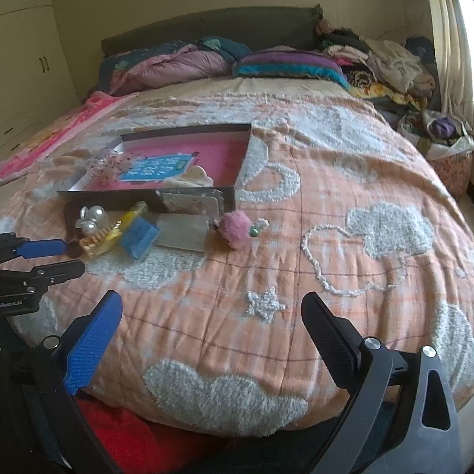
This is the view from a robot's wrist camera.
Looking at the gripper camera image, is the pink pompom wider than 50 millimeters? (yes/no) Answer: no
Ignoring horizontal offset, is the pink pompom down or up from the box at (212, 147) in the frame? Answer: down
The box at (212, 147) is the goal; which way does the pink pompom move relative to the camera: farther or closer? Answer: farther
